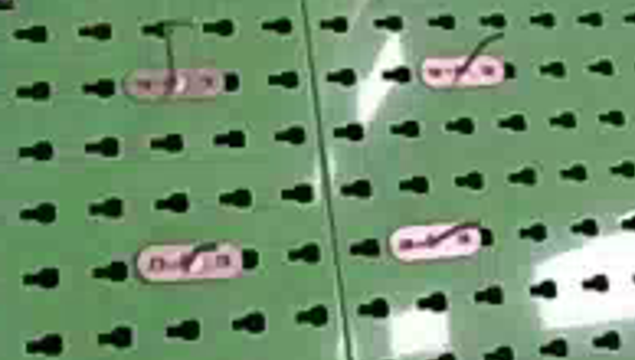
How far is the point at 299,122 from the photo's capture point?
0.623 m

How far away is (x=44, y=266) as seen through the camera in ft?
1.814

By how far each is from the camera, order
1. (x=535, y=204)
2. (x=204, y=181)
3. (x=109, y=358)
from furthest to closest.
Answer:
(x=535, y=204), (x=204, y=181), (x=109, y=358)

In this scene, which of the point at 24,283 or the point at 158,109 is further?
the point at 158,109

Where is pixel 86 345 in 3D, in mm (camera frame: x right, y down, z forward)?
(-178, 128, 542)

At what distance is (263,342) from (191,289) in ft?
0.235

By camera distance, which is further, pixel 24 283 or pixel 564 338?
pixel 564 338

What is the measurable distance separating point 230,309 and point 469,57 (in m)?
0.305

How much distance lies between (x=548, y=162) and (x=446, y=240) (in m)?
0.129

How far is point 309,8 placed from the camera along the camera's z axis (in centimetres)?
65.7

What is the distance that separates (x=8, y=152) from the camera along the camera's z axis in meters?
0.575

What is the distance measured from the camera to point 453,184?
2.067 ft

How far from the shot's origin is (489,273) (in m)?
0.613

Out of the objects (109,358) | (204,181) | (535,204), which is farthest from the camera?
(535,204)

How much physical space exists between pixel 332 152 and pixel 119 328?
9.09 inches

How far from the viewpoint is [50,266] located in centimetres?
55.4

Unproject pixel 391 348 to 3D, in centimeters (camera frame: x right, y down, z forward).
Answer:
(6.2, 14.1, 58.0)

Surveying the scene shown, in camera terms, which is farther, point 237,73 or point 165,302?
point 237,73

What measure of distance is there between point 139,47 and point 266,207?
6.99 inches

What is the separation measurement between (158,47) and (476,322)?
0.362 metres

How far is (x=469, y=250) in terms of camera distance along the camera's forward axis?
616 mm

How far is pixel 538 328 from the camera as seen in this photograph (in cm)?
60.6

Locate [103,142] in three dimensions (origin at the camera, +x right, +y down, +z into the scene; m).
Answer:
(-0.178, -0.031, 0.595)
